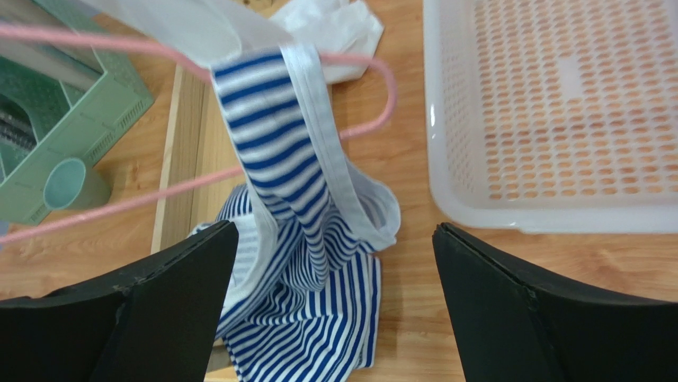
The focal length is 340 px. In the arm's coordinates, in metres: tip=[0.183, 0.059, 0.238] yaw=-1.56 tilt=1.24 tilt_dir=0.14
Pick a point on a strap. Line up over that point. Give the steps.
Strap: at (278, 127)
Going straight down, the gripper lands at: (416, 274)
Offset right in the picture: about -0.012 m
Offset up in the picture: about 0.037 m
Picture right, in the arm's axes = (cos(yaw), sin(yaw)) = (cos(-1.56), sin(-1.56)) = (0.011, -1.000)
Picture up, in the arm's axes = (-sin(yaw), cos(yaw)) = (1.000, 0.011)
Move = offset right * picture right + offset up * picture up = -0.012 * (0.011, -1.000) + 0.037 * (1.000, 0.011) = (0.037, 0.012) m
Target = tip + move = (0.183, 0.059) + (0.037, 0.012) = (0.220, 0.071) m
Distance to move = sqrt(0.037^2 + 0.012^2) = 0.039 m
Lined up to begin with (within 0.02 m)? 0.039 >= 0.02, so no
